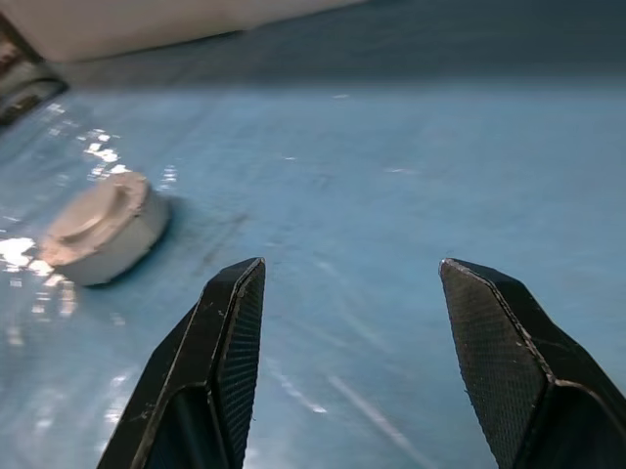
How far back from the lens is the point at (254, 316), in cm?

8.5 cm, roughly.

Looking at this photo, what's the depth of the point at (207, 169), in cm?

34.5 cm, roughly.

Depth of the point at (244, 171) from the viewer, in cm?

I'd say 32.0 cm.

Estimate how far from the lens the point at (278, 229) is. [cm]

Around 25.6 cm.

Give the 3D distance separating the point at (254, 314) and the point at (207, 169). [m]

roughly 0.282 m

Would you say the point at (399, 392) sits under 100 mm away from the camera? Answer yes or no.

no

